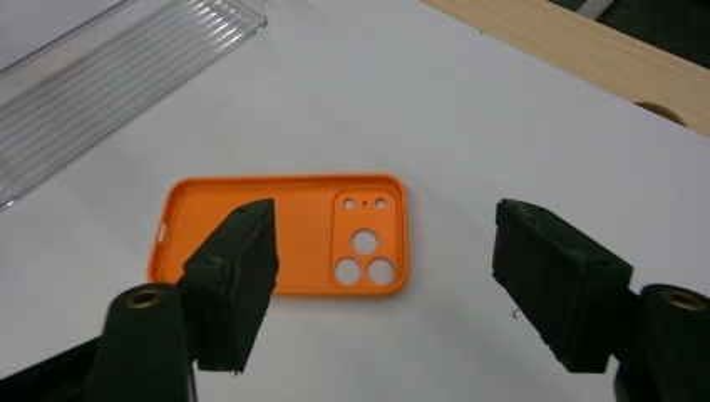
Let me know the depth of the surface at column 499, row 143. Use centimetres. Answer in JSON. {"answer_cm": 24.9}
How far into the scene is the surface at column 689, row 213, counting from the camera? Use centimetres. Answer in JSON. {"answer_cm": 22.0}
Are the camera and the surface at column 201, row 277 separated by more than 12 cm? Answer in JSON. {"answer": false}
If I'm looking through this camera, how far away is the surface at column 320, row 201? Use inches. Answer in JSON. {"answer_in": 9.2}
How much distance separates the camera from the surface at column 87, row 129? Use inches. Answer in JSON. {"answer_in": 10.7}
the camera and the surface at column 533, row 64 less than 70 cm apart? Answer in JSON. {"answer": true}
